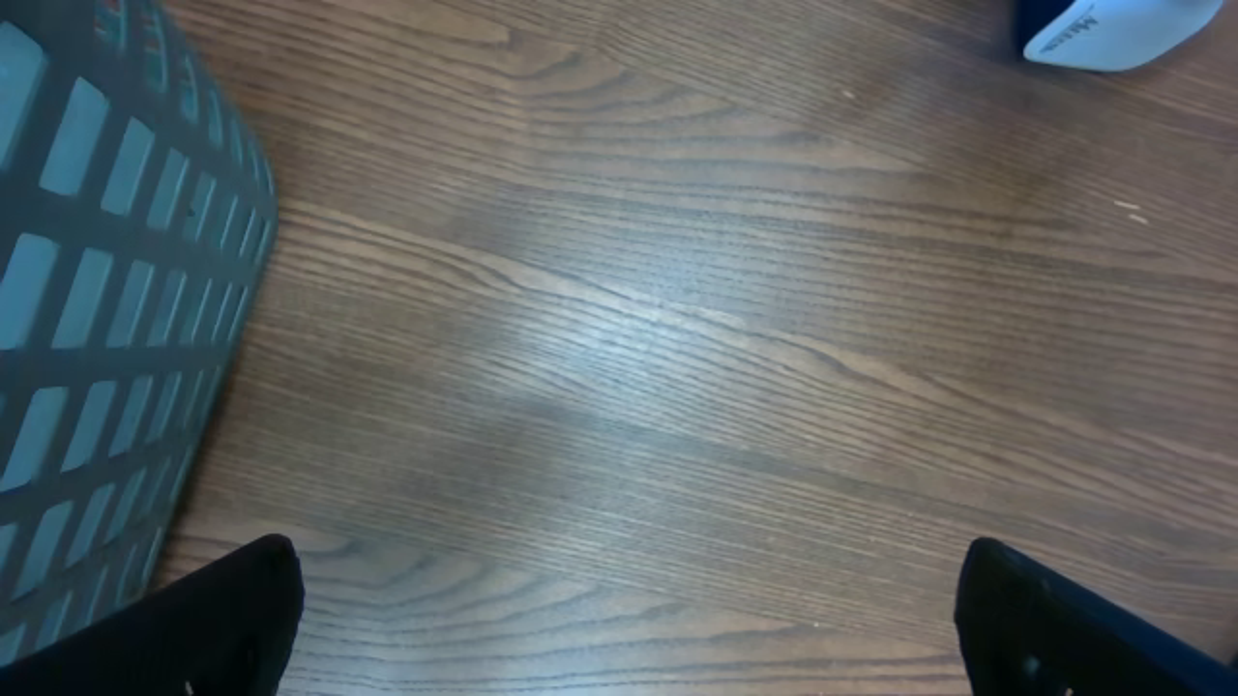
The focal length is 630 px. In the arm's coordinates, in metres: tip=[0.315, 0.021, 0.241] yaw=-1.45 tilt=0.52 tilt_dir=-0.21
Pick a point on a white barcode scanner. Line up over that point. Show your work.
White barcode scanner: at (1093, 35)
Going straight down, the gripper lands at: (532, 425)
Gap right in the image ~ 0.322 m
Gap up in the image ~ 0.233 m
Image right, in the arm's axes = (cos(yaw), sin(yaw)) = (cos(-1.45), sin(-1.45)) = (0.121, -0.993)
Image up, in the arm's axes = (-sin(yaw), cos(yaw)) = (0.993, 0.121)
Move = gap right * image right + gap up * image up = 0.322 * (0.121, -0.993) + 0.233 * (0.993, 0.121) = (0.270, -0.292) m
Goal = tip + move = (0.315, 0.021) + (0.270, -0.292) = (0.585, -0.271) m
Distance to move = sqrt(0.270**2 + (-0.292)**2) = 0.398 m
Lined up already (within 0.02 m)? 0.398 >= 0.02, so no
